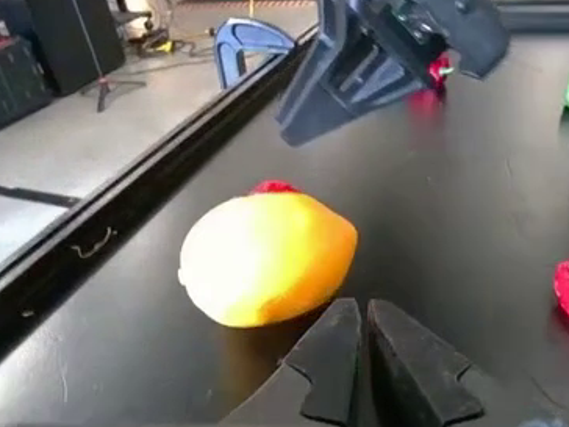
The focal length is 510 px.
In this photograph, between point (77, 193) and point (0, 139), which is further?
point (0, 139)

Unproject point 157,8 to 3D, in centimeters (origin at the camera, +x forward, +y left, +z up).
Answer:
(412.0, 98.9, 160.3)

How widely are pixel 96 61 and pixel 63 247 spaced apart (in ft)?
10.95

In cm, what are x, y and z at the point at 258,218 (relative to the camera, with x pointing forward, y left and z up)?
(21.8, 1.1, -0.2)

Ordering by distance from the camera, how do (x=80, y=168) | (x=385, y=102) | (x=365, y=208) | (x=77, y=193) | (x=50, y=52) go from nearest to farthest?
(x=385, y=102) → (x=365, y=208) → (x=77, y=193) → (x=80, y=168) → (x=50, y=52)

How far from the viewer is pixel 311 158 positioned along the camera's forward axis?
0.37 meters

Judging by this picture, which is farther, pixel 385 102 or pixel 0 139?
pixel 0 139

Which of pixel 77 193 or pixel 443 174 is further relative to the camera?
pixel 77 193

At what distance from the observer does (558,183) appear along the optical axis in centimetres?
29.4

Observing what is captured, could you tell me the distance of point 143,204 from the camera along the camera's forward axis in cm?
34.5

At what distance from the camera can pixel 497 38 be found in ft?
0.60

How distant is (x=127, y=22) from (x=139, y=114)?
58.20 inches

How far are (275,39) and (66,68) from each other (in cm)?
302.7

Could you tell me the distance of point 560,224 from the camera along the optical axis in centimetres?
26.4

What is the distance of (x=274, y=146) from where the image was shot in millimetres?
392

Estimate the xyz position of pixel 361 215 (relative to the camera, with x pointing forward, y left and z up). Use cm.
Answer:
(29.9, -4.6, -0.1)

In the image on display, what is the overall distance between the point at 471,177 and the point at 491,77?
170 mm

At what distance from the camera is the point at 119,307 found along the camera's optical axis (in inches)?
10.43

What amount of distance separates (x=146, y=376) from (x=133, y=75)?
3.38m

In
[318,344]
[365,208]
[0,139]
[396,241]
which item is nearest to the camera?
[318,344]

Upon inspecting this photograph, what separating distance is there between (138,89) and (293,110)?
305.3 centimetres

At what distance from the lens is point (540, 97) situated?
0.39 meters

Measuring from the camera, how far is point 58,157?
8.141 feet
